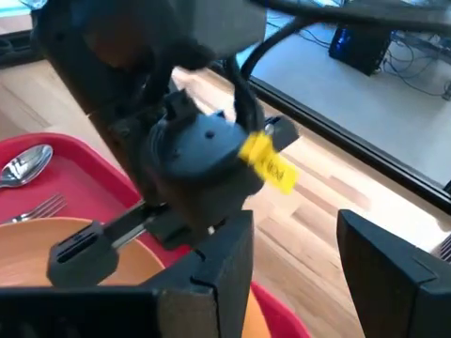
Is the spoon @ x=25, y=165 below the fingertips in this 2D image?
No.
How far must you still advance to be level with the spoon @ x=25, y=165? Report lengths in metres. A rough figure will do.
0.25 m.
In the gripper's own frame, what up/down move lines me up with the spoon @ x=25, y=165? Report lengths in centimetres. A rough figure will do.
7 cm down.
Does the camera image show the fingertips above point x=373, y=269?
Yes.
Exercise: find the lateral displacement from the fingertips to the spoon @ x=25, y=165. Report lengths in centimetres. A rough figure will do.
31 cm left.
